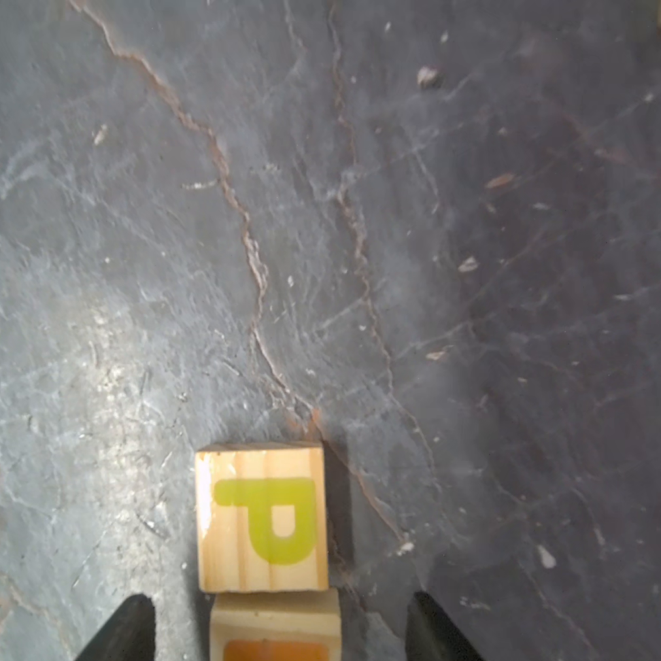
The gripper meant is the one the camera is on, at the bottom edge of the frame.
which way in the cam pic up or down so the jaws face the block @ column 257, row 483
up
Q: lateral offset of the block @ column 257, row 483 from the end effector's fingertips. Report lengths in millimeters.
left 6mm
